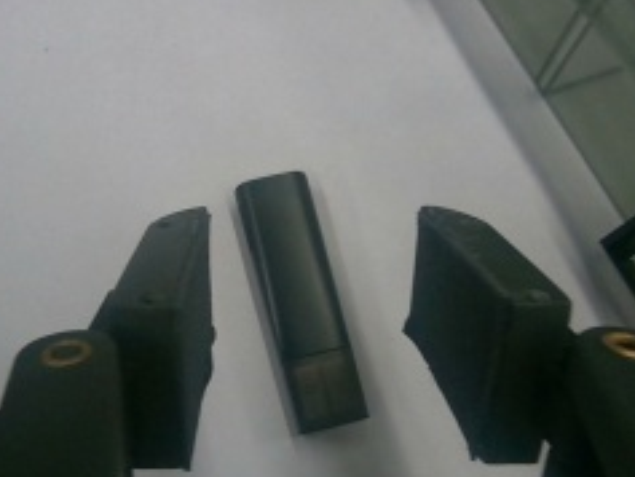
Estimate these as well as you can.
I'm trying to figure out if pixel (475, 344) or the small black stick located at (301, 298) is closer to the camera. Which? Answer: pixel (475, 344)
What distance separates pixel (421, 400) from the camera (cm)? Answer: 13.3 cm
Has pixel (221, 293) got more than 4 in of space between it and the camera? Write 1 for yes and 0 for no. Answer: 1
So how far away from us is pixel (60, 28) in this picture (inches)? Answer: 6.7 in
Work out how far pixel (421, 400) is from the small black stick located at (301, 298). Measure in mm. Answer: 36 mm
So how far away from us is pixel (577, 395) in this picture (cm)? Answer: 7.1 cm
